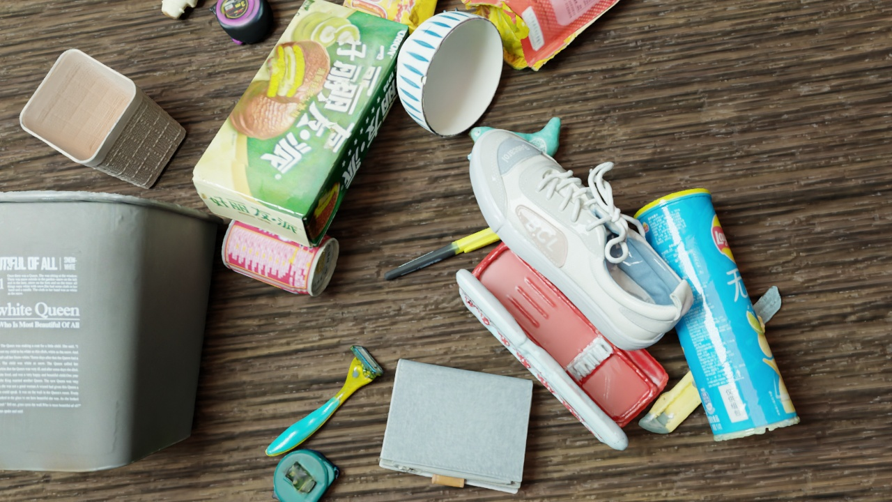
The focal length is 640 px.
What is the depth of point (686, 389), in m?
0.586
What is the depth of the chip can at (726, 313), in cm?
56.4
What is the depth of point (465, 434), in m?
0.576
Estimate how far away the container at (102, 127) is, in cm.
64.0
